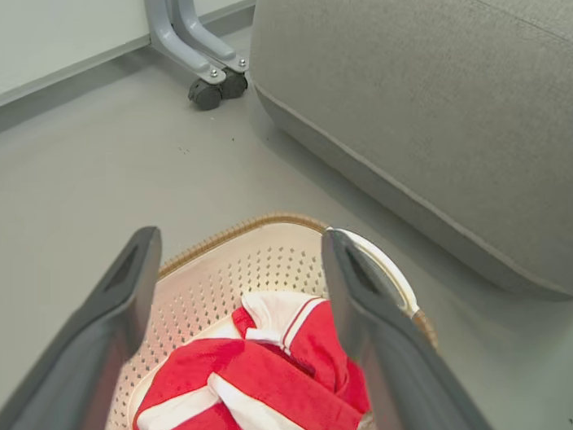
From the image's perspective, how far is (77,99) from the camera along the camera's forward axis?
2.467ft

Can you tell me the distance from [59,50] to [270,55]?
390mm

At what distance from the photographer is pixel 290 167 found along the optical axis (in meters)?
0.70

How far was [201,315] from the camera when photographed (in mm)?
463

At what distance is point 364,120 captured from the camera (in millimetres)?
514

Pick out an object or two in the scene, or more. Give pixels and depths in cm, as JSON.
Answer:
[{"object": "cream perforated basket", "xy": [270, 252], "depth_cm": 46.5}, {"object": "clothing", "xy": [249, 396], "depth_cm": 37.3}, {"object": "big grey seat", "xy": [490, 94], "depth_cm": 40.5}]

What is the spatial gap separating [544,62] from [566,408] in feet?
1.31

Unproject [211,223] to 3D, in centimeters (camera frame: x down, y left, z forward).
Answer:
(1.2, 11.4, 60.4)

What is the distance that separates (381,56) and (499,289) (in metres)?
0.37

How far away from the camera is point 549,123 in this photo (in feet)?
1.26

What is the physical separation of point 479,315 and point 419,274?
0.09 m

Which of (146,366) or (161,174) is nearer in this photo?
(146,366)

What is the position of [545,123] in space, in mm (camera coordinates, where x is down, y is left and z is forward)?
(-82, -230, 386)

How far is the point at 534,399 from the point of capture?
1.657 feet

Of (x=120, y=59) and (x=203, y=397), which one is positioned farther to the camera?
(x=120, y=59)

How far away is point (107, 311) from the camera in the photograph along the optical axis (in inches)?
2.98

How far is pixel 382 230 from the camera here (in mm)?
637

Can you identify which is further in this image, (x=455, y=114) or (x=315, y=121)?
(x=315, y=121)
